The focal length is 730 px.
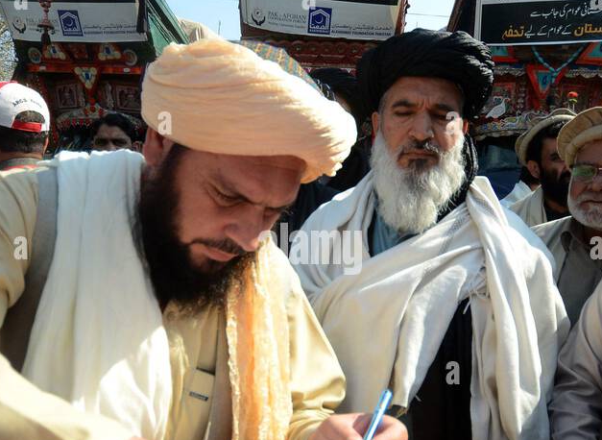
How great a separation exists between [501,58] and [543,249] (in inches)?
471

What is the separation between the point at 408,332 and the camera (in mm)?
2664

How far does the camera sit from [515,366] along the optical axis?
8.16 feet

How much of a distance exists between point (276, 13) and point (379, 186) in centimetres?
1187

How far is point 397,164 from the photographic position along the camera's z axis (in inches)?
131

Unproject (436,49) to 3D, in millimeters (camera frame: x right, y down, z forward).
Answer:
(592, -737, 3265)

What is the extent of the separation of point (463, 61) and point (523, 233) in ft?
2.70

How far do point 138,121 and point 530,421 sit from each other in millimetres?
12857

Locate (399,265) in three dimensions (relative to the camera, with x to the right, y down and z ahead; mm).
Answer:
(394, 184, 2888)

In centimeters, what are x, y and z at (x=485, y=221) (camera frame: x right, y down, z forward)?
(74, 1, 294)

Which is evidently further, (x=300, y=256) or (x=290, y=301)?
(x=300, y=256)

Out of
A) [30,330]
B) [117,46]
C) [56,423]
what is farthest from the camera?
[117,46]

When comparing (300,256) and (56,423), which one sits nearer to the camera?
(56,423)

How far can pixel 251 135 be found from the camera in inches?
71.3

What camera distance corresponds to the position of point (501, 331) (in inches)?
101

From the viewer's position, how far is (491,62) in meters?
3.41

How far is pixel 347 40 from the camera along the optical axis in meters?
14.5

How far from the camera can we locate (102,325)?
62.5 inches

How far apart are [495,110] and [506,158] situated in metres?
2.08

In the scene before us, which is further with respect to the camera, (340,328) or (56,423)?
(340,328)

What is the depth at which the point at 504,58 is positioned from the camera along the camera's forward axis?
46.5 ft

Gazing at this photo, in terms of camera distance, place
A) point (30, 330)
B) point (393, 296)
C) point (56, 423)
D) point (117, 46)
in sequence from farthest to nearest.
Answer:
point (117, 46)
point (393, 296)
point (30, 330)
point (56, 423)

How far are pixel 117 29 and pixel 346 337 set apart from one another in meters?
12.9
